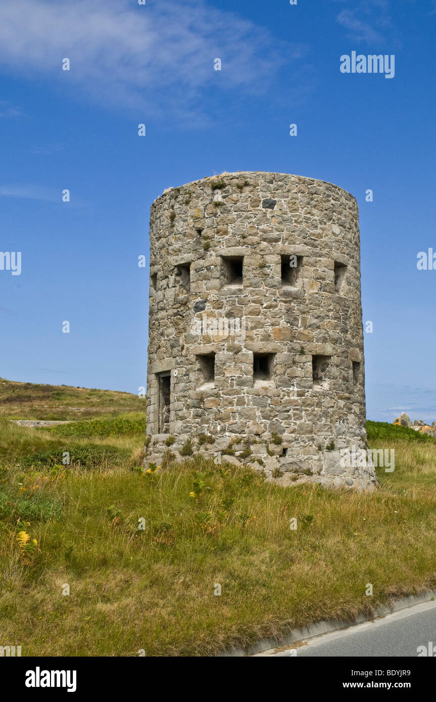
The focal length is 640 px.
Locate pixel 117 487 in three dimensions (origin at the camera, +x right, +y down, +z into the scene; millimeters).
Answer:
(-1789, 2444, 11414)

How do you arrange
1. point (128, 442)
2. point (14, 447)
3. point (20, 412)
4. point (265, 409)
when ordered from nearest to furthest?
point (265, 409) < point (14, 447) < point (128, 442) < point (20, 412)

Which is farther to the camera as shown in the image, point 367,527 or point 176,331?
point 176,331

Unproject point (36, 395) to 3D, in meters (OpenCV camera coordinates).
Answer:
(-14.92, 3.64, 52.50)

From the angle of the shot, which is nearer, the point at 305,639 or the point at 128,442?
the point at 305,639

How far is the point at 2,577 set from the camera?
7.23m

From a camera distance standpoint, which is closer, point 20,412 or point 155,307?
point 155,307

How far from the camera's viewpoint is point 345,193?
15953 millimetres

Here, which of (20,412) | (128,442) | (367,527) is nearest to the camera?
(367,527)

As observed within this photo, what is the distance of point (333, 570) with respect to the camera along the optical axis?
8.48 metres

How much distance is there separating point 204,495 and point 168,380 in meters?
5.18

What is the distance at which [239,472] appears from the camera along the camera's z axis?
1341 centimetres

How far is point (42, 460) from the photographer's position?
1853 cm

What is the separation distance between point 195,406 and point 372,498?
14.2ft

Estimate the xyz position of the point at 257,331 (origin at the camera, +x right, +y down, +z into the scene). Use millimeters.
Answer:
(875, -443, 14172)

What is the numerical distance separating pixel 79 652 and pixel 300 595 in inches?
111

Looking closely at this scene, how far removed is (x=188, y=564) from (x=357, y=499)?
5.30m

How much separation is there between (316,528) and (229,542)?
1.82 metres

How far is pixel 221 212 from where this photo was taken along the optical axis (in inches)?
581

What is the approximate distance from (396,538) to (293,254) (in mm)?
6866

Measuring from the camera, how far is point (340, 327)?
49.8ft

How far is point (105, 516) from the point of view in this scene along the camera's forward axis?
9.72 metres

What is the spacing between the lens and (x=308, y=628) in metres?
7.34
